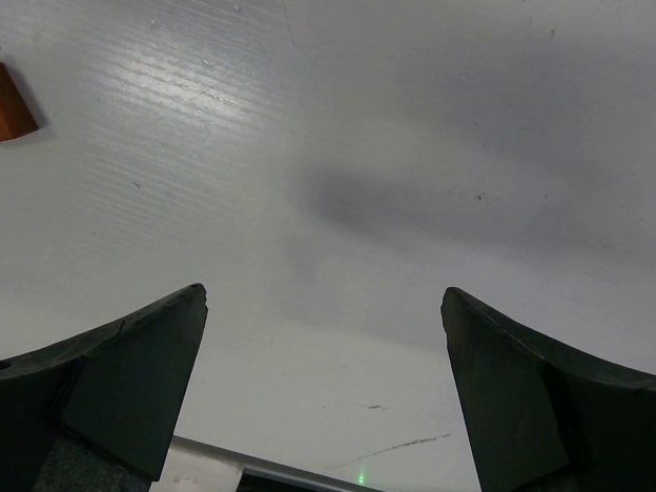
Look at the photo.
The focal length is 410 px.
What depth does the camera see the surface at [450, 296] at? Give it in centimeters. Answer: 13.9 centimeters
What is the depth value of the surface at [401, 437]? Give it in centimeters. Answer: 28.4 centimeters
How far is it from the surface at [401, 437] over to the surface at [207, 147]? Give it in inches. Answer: 8.9 inches
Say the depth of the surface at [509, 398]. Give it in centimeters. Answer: 8.9 centimeters
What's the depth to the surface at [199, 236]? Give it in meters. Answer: 0.214 meters
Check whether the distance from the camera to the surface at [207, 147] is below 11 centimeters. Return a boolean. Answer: false
